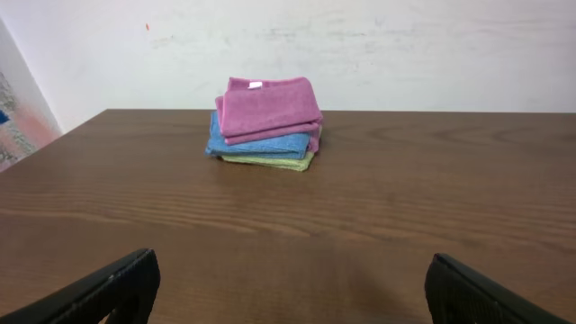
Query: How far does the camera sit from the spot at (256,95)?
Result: Roughly 44cm.
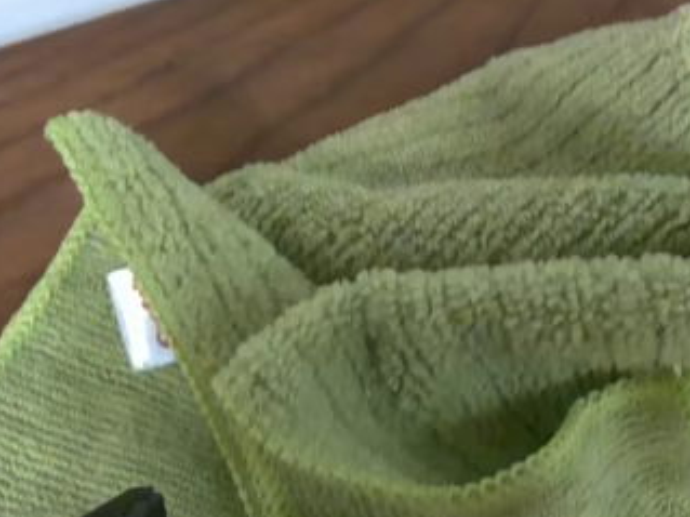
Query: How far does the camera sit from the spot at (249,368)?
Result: Roughly 11cm.
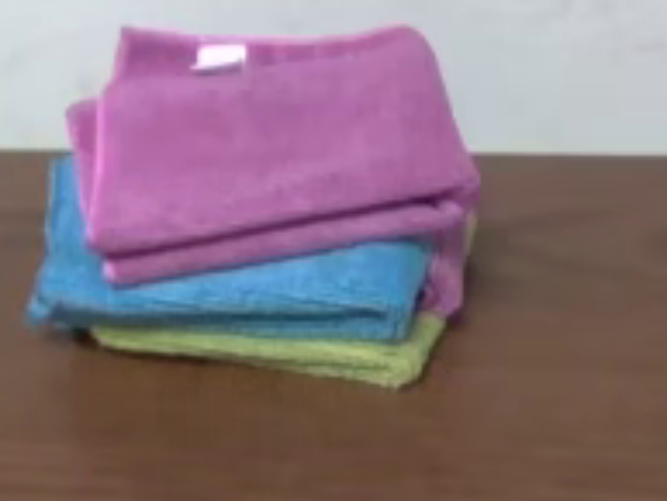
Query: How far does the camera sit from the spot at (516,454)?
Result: Roughly 39cm.
